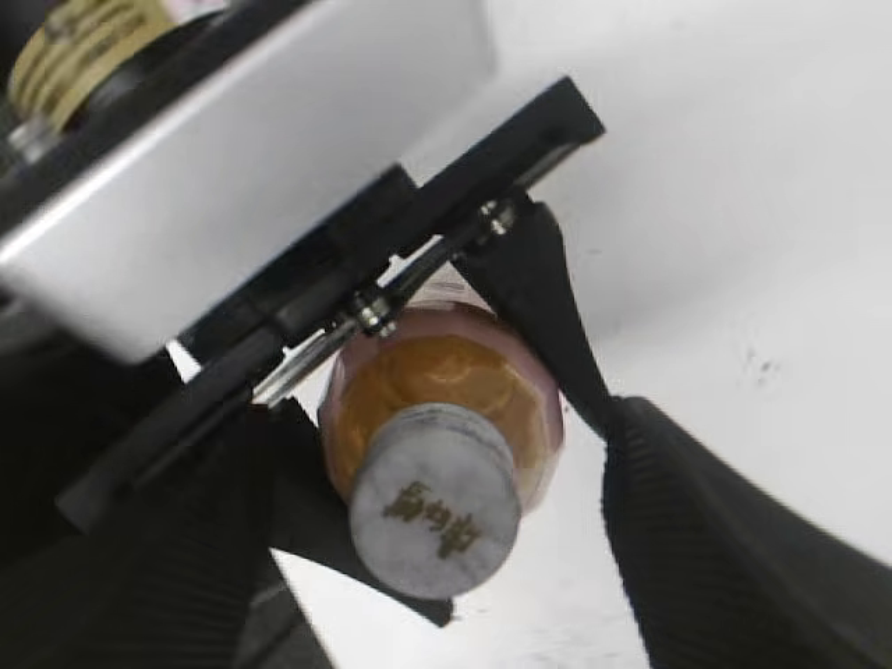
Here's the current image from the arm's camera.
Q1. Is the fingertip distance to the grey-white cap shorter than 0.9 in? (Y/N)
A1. Y

